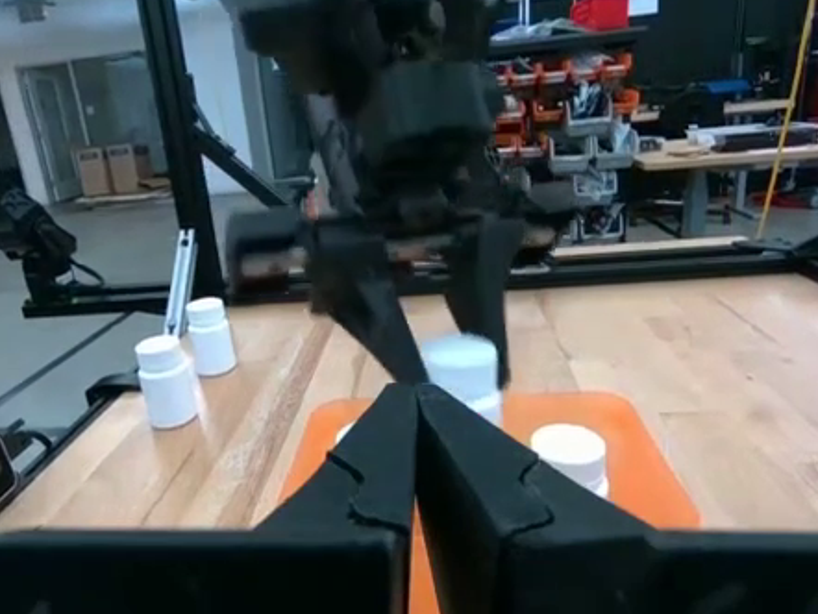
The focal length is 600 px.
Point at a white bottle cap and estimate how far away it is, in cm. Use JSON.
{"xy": [567, 446], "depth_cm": 30.1}
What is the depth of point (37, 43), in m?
4.50
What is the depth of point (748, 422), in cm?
42.1
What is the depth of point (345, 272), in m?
0.28
